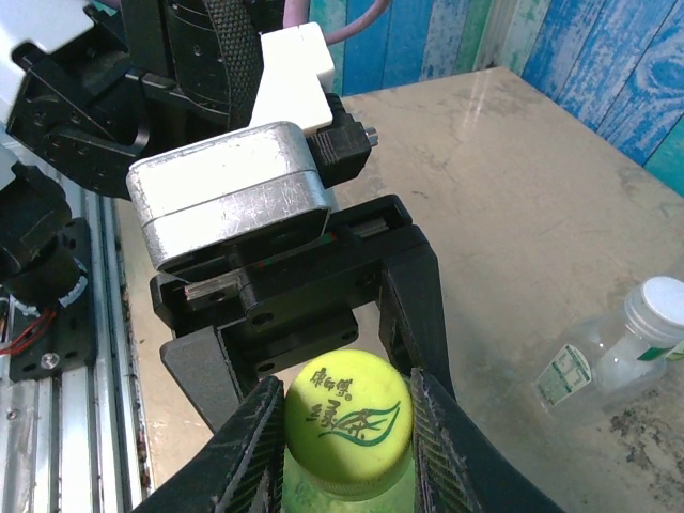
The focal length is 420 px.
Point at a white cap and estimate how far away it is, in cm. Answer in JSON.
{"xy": [654, 307], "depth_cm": 25.7}
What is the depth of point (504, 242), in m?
0.504
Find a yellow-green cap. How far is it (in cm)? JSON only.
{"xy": [347, 401], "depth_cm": 9.1}
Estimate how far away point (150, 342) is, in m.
0.407
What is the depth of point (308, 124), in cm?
10.6
